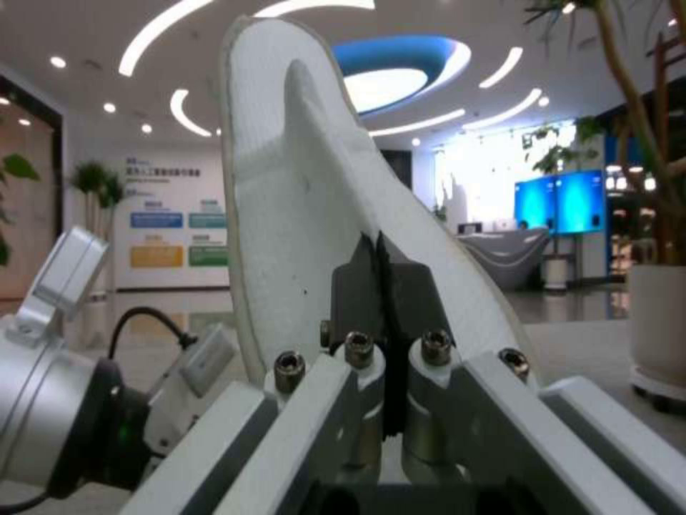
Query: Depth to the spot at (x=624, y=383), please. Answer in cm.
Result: 183.4 cm
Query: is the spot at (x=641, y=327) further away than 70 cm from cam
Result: Yes
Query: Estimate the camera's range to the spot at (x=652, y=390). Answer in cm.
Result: 161.5 cm
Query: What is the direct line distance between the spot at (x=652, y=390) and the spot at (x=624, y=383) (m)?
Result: 0.226 m
